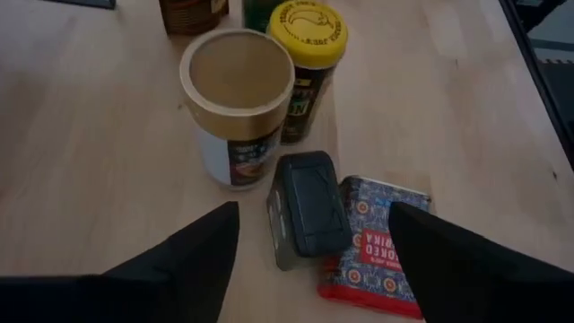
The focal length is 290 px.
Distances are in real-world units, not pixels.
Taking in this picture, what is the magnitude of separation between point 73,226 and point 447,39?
1.398 feet

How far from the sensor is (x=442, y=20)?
1.197 ft

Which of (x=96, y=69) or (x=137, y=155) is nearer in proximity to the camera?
(x=137, y=155)

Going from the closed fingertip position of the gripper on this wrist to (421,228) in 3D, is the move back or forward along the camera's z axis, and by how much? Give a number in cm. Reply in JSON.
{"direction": "back", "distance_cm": 2.5}

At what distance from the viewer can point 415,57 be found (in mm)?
329

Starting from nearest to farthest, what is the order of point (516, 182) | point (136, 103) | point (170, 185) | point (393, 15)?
1. point (170, 185)
2. point (136, 103)
3. point (516, 182)
4. point (393, 15)

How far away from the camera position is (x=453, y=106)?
30.7 cm

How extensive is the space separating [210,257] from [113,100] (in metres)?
0.23

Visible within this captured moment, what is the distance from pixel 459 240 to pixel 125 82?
28.5 cm

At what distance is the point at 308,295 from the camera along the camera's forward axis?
8.31 inches

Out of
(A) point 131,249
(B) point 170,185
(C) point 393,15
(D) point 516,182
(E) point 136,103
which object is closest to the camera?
(A) point 131,249

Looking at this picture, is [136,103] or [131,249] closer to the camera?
[131,249]

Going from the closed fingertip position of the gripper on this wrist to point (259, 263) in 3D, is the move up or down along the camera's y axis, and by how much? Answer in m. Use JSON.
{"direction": "down", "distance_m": 0.054}

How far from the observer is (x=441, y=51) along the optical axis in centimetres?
34.0

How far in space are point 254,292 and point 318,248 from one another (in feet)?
0.29

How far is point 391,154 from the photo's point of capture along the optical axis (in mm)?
271

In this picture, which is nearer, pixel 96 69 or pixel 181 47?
pixel 96 69

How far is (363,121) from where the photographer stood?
282 millimetres

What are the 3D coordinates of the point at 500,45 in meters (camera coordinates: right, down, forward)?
(0.267, -0.149, 0.361)

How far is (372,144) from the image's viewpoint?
27.2 centimetres

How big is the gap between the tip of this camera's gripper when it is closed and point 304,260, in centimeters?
5.3

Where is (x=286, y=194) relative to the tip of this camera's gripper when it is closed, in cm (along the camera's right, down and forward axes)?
(-1.1, -0.3, 4.8)

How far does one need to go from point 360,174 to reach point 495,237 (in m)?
0.13

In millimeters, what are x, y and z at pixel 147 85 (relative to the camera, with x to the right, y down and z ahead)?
(-129, -72, 264)

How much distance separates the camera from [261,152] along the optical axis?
0.18 m

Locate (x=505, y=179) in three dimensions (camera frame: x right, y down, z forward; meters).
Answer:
(0.209, 0.015, 0.278)

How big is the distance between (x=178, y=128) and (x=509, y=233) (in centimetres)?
30.7
